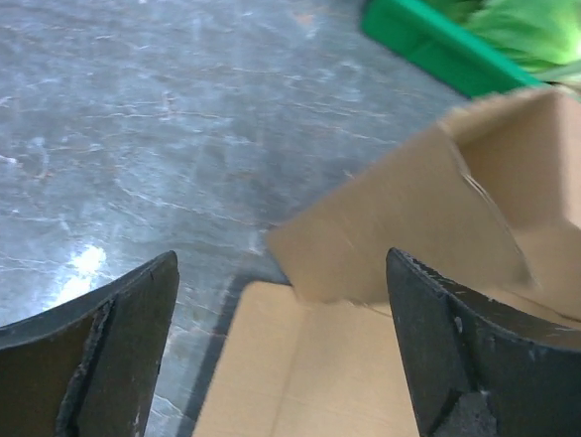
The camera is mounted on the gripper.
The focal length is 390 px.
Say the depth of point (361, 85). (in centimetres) 33.5 centimetres
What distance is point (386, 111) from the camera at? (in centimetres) 34.0 centimetres
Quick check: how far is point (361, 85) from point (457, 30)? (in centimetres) 8.3 centimetres
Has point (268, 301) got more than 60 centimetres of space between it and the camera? nope
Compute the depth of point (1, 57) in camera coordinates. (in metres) 0.242 metres
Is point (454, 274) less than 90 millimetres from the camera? nope
